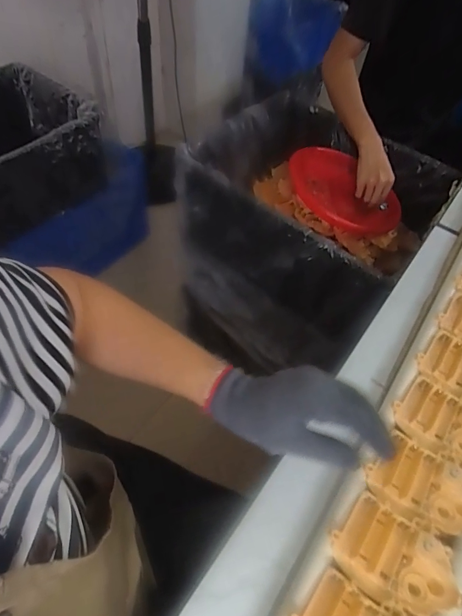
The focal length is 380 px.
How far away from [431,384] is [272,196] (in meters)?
0.722

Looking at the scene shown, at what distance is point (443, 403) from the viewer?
40.2cm

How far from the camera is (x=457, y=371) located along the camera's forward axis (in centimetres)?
43.3

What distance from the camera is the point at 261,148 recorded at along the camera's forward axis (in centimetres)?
110.0

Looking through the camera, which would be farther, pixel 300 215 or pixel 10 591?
pixel 300 215

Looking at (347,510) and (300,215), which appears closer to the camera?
(347,510)

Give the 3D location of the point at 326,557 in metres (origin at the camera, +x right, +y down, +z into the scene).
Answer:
(0.082, 0.213, 0.313)

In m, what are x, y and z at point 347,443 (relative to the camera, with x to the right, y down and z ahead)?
(0.091, 0.107, 0.293)

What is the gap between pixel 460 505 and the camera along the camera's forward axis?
0.346 metres

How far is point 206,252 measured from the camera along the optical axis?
93.9 centimetres

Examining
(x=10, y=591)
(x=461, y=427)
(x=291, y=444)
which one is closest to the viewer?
(x=10, y=591)

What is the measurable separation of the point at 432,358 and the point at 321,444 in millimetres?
219

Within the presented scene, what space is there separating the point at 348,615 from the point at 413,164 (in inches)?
37.26

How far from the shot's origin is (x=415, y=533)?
1.064 feet

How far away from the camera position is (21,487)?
0.190 meters

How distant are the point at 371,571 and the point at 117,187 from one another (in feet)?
3.897

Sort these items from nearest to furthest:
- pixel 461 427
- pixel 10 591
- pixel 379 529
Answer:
pixel 10 591 < pixel 379 529 < pixel 461 427

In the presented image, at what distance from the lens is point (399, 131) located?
51.50 inches

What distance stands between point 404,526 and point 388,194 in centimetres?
79.1

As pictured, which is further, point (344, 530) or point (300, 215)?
point (300, 215)

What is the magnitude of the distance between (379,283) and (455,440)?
13.45 inches

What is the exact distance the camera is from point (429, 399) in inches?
15.96

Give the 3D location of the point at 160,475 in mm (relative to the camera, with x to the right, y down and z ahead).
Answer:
(-98, 232, 506)
